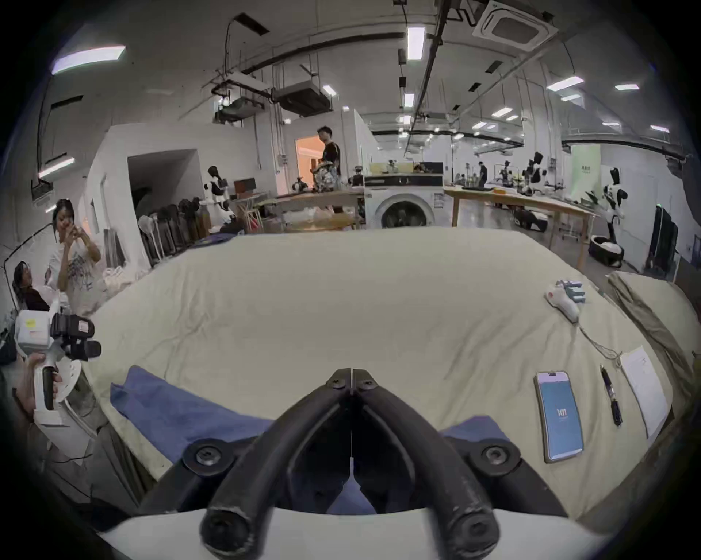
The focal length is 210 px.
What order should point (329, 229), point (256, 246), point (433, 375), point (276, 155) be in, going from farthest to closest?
point (276, 155) > point (329, 229) > point (256, 246) > point (433, 375)

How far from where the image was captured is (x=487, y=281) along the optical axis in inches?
19.41

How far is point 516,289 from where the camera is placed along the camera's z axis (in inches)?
17.22

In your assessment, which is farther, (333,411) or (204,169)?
(204,169)

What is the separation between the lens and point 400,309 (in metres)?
0.436

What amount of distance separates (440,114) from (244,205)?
24.774 ft

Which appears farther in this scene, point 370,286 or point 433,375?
point 370,286

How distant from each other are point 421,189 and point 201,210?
493.8 cm

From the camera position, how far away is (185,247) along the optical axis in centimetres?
398.1

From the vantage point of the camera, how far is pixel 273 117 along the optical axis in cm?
474.6

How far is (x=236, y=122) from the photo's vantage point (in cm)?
454.7

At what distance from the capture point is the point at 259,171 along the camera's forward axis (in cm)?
543.9

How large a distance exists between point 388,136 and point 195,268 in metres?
8.318

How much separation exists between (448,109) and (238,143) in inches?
290.50

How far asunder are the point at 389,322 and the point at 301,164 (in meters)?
6.919

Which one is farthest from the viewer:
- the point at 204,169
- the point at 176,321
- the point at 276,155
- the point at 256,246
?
the point at 276,155

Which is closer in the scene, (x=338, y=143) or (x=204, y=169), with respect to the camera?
(x=204, y=169)

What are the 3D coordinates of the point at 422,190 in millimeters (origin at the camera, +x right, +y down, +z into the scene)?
(518, -643, 1347)

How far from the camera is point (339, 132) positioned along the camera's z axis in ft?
17.181

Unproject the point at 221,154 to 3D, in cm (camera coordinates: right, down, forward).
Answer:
(-342.2, -334.2, 412.2)

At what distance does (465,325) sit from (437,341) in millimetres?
78

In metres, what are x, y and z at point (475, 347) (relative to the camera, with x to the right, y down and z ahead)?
(0.219, 0.118, 0.311)

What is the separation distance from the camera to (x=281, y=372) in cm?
31.2
